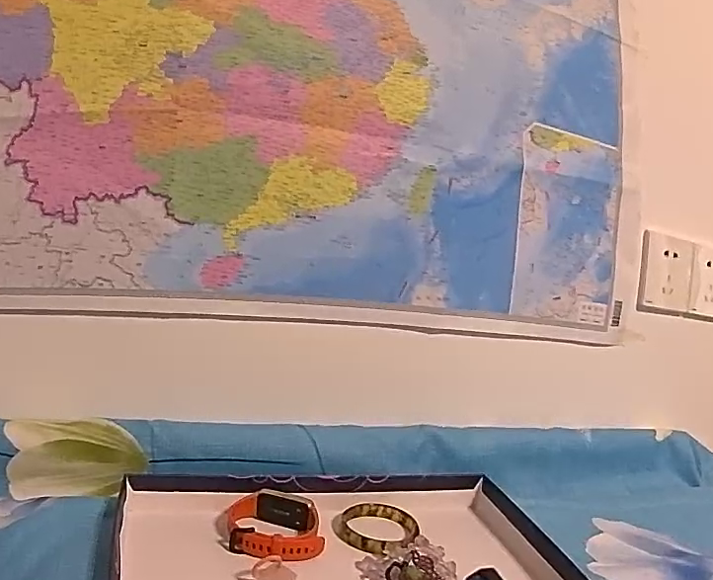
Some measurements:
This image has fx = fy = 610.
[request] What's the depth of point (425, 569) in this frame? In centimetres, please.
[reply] About 37.6 cm.
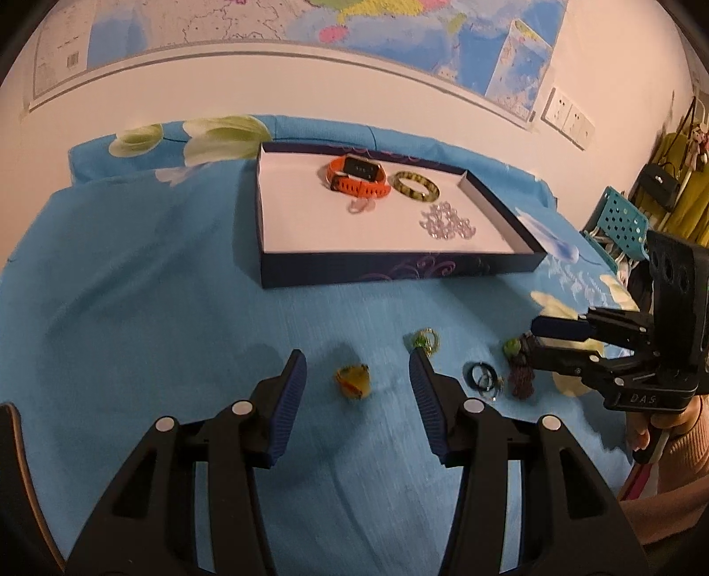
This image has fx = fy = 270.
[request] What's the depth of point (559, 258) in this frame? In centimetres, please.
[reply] About 33.1 cm.
